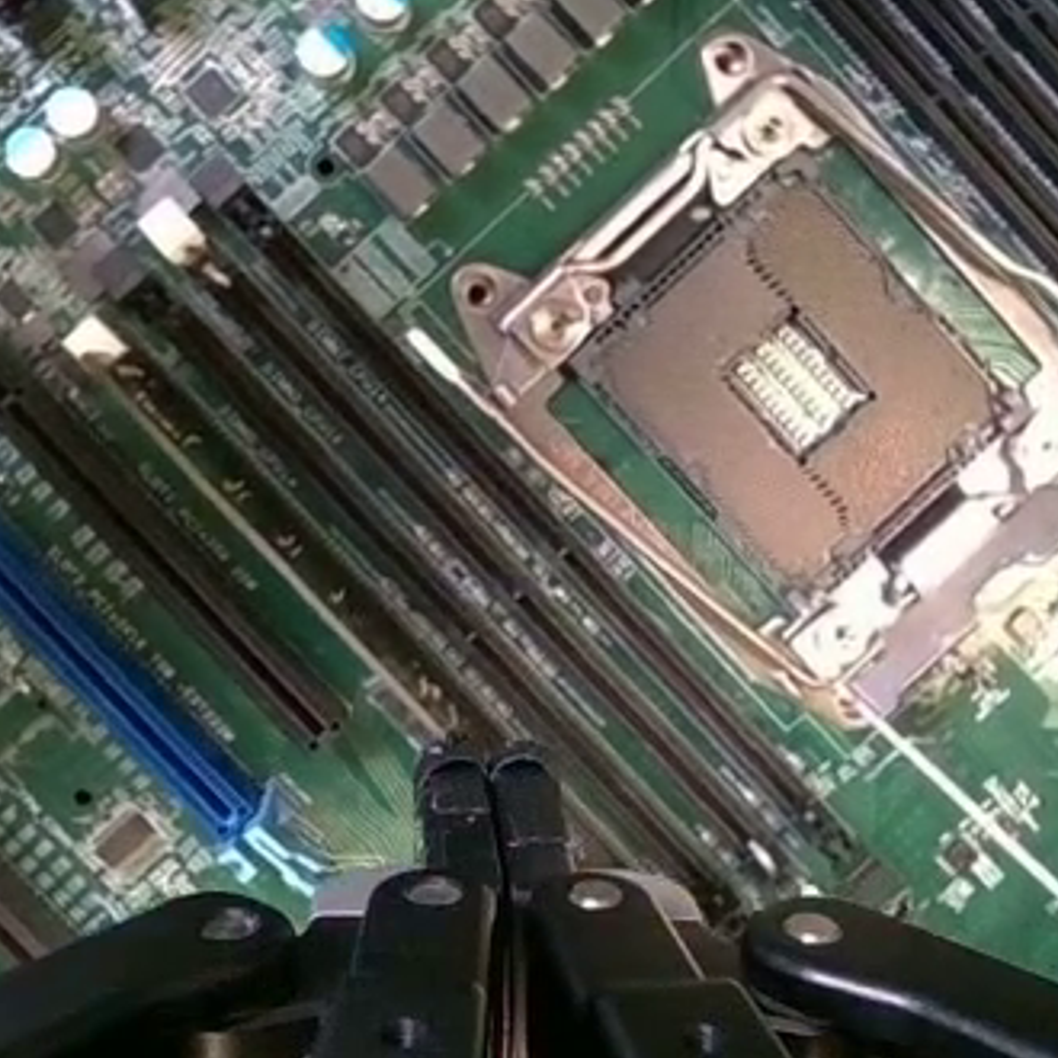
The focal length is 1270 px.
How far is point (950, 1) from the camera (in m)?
0.202
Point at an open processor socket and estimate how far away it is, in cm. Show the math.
Position in the image: (812, 376)
Opposite edges: (615, 206), (1006, 567)
Apparent size = sqrt((1006 - 615)^2 + (567 - 206)^2) = 532 px
Actual size ≈ 8.5 cm
Distance = focal length * actual size / apparent size = 1270 * 8.5 / 532 = 20.3 cm
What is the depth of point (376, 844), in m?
0.214
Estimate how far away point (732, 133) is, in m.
0.203
